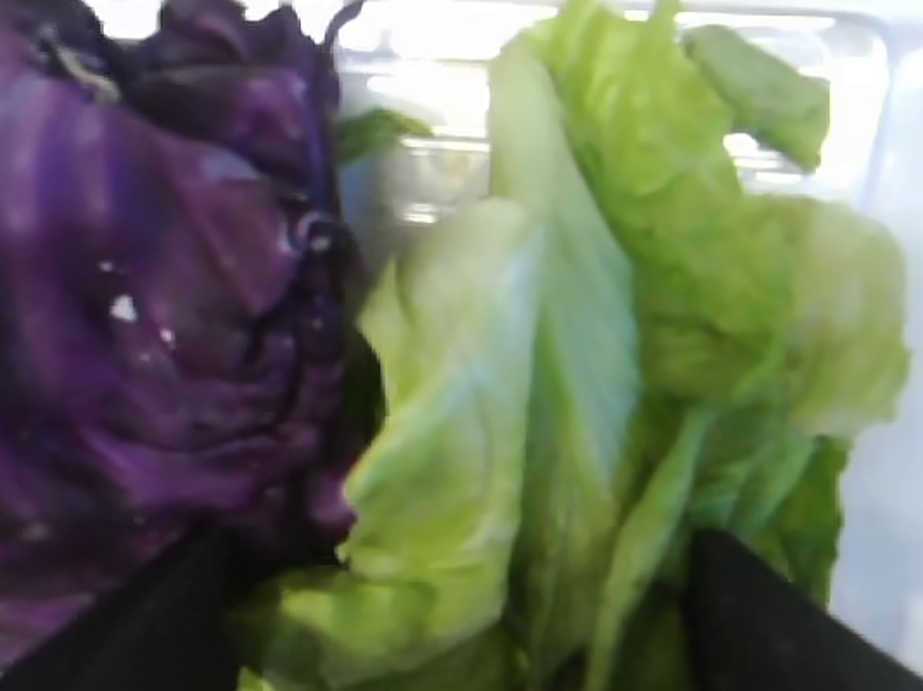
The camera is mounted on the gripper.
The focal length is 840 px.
Say how the jaws should travel, in their own frame, to arrive at the lettuce at x=595, y=422. I need it in millimeters. No need to be exact. Tell me briefly.
Approximately 16 mm right, 31 mm up and 8 mm back.
is the cabbage at x=95, y=320 on the gripper's right side
True or false?
false
Which way, up or down in the wrist camera picture, should the jaws move so they point straight at the cabbage at x=95, y=320? Tell me briefly.
Up from the camera's view.
